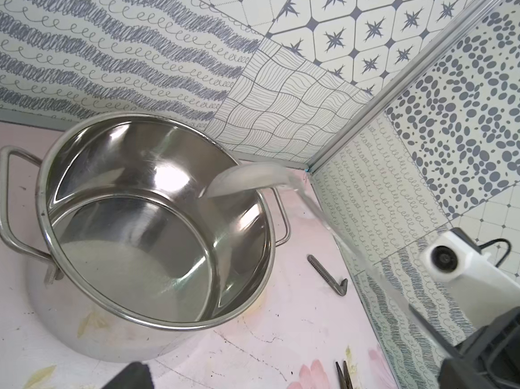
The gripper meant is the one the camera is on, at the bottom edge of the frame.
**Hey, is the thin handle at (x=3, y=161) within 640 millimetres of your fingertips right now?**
yes

